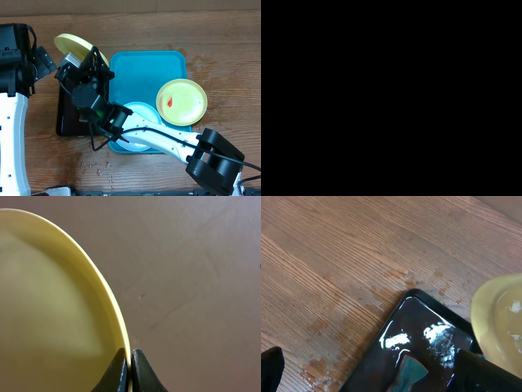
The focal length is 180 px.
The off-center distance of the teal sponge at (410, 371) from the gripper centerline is 0.084 m right.
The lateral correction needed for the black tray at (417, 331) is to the right.
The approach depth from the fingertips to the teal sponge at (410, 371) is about 0.179 m.
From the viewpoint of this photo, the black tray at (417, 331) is 0.369 m away.
